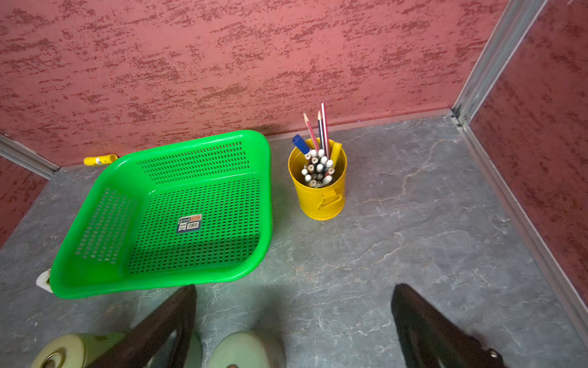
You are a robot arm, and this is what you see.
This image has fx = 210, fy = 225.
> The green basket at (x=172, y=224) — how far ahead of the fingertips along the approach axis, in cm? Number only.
30.0
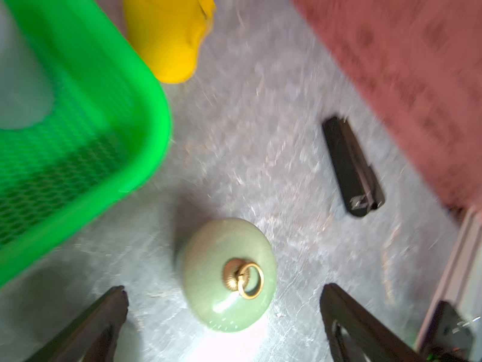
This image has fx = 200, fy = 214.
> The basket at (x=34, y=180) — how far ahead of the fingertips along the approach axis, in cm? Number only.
12.0
